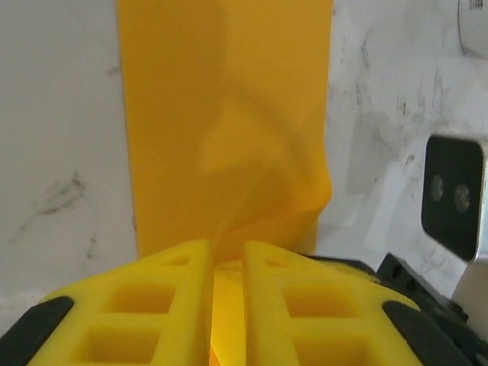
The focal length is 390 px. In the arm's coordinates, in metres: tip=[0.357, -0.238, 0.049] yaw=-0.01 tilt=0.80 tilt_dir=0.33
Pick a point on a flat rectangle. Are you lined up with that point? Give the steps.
Flat rectangle: pixel (226, 71)
Going straight down, the gripper lands at: (145, 209)
Error right in the picture ≈ 0.034 m
Error up in the picture ≈ 0.041 m
Picture right, in the arm's axes = (cos(yaw), sin(yaw)) = (cos(-0.01), sin(-0.01)) = (1.000, -0.010)
Picture up, in the arm's axes = (-sin(yaw), cos(yaw)) = (0.010, 1.000)
Move = error right * picture right + error up * picture up = 0.034 * (1.000, -0.010) + 0.041 * (0.010, 1.000) = (0.034, 0.041) m
Target = tip + move = (0.357, -0.238) + (0.034, 0.041) = (0.391, -0.197) m
Length of the move = sqrt(0.034^2 + 0.041^2) = 0.053 m
Lined up (within 0.02 m)? 0.053 >= 0.02, so no
